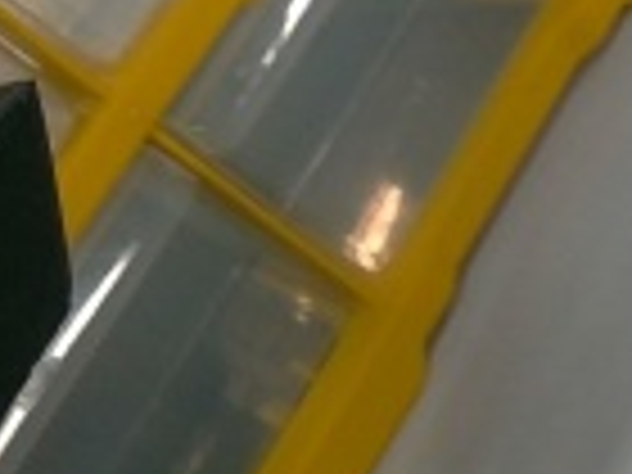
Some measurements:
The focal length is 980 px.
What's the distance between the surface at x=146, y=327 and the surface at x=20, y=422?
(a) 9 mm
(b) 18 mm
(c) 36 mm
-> (c)
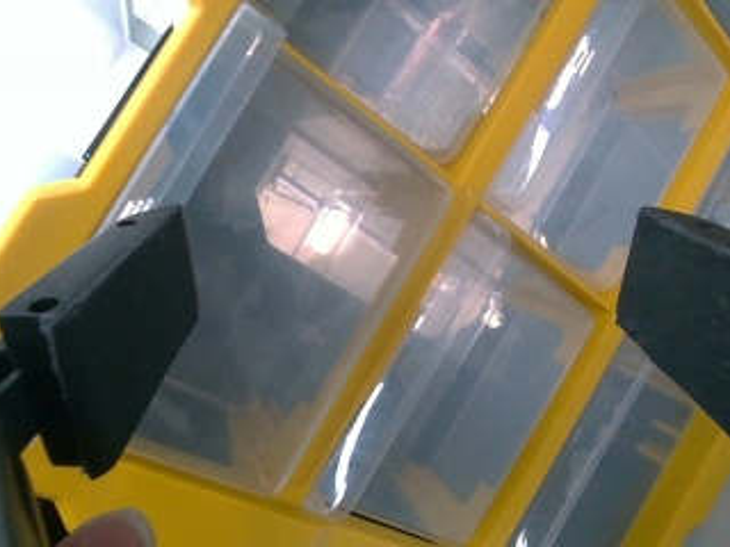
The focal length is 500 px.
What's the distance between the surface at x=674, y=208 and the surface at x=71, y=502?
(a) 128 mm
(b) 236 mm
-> (b)
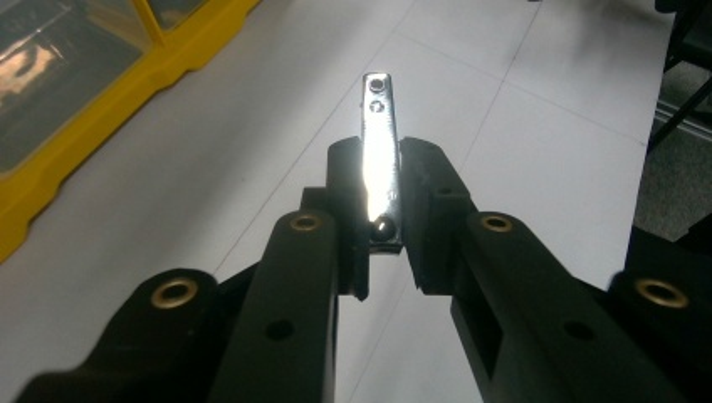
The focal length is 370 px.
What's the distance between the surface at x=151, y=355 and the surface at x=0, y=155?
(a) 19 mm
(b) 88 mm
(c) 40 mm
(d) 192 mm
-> (d)
